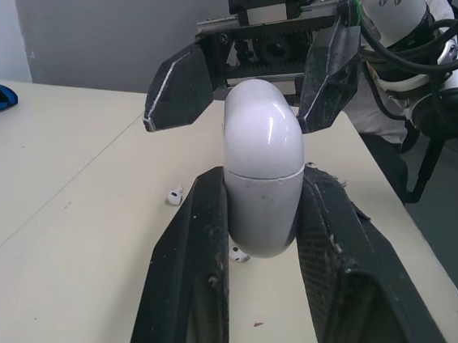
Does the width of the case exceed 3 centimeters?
No.

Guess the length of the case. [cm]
4.8 centimeters.

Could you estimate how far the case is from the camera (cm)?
7.3 centimeters.

